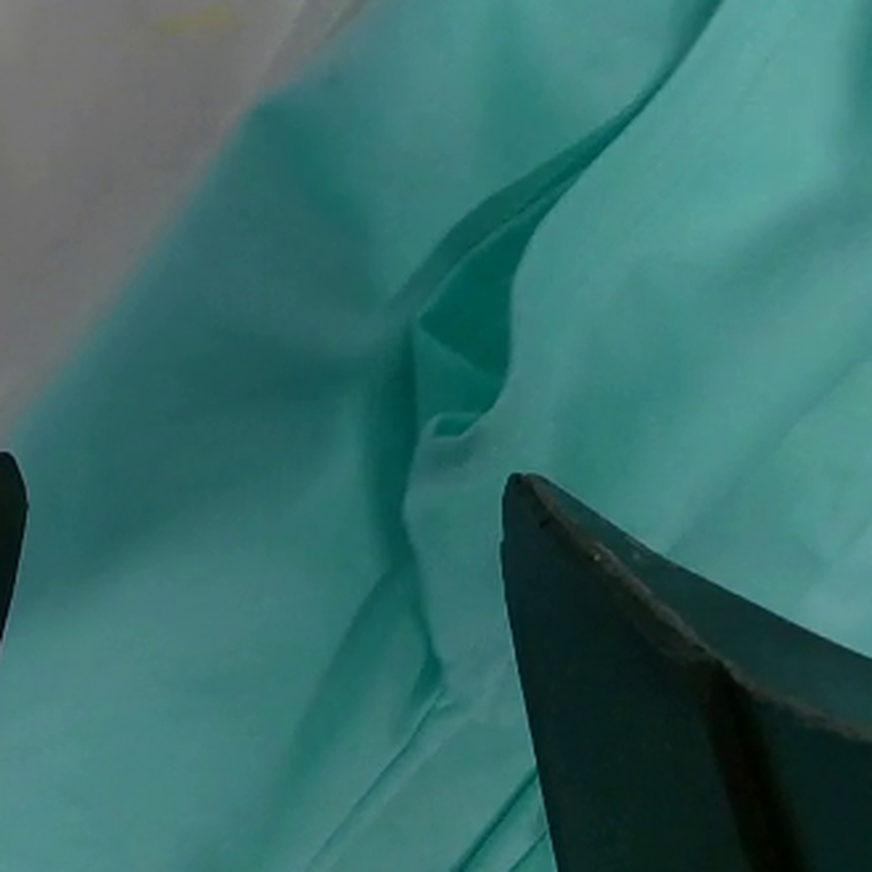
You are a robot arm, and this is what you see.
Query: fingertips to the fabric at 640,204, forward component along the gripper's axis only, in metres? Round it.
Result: 0.05
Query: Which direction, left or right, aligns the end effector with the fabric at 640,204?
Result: right
